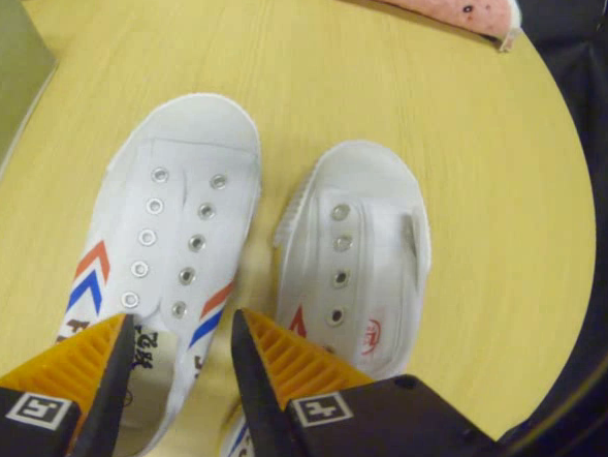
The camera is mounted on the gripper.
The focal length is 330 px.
(1) Estimate the distance from the camera to the surface at (231, 418). A rough figure will do. Reply in plain English.
Solution: That's 17 centimeters.
(2) Please report the distance between the lens and the surface at (347, 83). A rough figure will do. Reply in plain English.
Solution: I'd estimate 25 centimeters.
(3) I'd like the distance from the camera to the surface at (42, 303). A rough figure will do. Reply in plain English.
Solution: I'd say 15 centimeters.
(4) Tell me the distance between the camera and the surface at (167, 235). A rough figure will do. Reply in plain English.
Solution: Maybe 15 centimeters.
(5) Is it more than 20 centimeters from the camera to the surface at (286, 335)? (Y/N)
Solution: N.
(6) Determine the distance from the surface at (286, 335) to the surface at (231, 418). A rough figure will do. Reply in plain English.
Solution: Approximately 9 centimeters.
(7) How far from the camera would you say the surface at (10, 128) is? A rough figure will do. Reply in plain English.
Solution: Maybe 16 centimeters.
(8) In this picture, how far from the camera is the surface at (443, 264)? A rough figure will do. Reply in plain English.
Solution: I'd estimate 22 centimeters.
